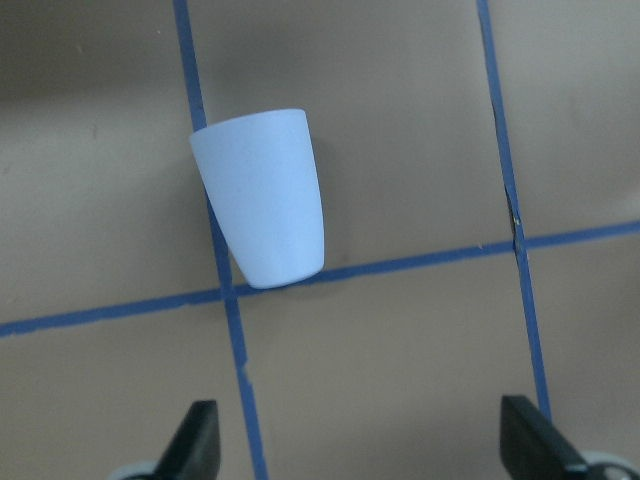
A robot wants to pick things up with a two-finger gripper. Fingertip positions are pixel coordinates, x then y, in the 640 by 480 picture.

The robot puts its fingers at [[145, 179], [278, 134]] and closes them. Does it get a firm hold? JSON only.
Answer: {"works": false, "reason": "finger_hits_object"}

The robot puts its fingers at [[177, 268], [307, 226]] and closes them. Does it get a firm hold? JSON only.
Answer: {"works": false, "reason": "finger_hits_object"}

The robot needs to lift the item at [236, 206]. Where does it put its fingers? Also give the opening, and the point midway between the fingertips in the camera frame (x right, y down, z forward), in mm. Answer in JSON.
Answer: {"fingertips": [[198, 220], [332, 190]], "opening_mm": 90, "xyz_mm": [-35, -24, 305]}

